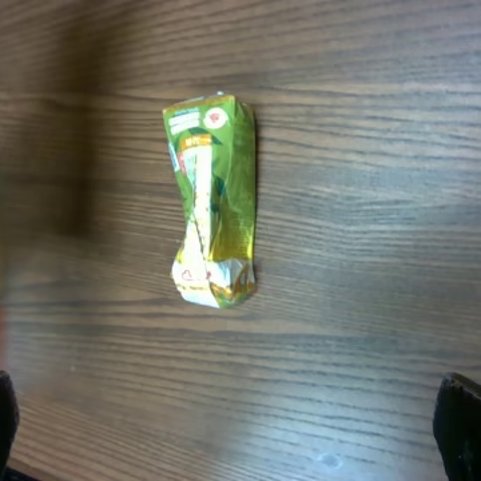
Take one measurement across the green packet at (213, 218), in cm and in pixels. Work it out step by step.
Physical size ≈ 13.7 cm
Opposite edges: (207, 98), (218, 306)
Size in pixels = √((218 - 207)² + (306 - 98)²) = 208 px
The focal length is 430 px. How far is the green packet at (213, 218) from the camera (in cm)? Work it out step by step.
Distance from the camera = focal length · physical size / size in pixels = 430 · 13.7 / 208 = 28.3 cm
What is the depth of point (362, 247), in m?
0.285
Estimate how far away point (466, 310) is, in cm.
26.3
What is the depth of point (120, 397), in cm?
37.3
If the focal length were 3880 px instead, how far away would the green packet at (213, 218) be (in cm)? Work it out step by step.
Distance from the camera = focal length · physical size / size in pixels = 3880 · 13.7 / 208 = 255.6 cm
